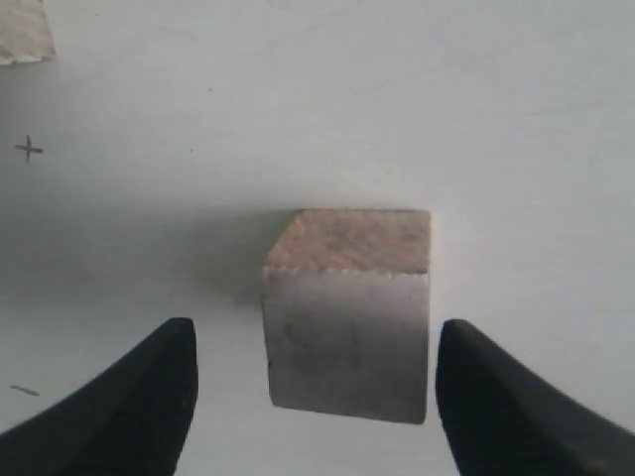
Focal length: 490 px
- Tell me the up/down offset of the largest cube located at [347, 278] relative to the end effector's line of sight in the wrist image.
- up by 0.023 m
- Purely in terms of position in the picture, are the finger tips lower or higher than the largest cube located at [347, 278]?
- lower
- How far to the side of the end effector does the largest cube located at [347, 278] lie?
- right by 0.005 m
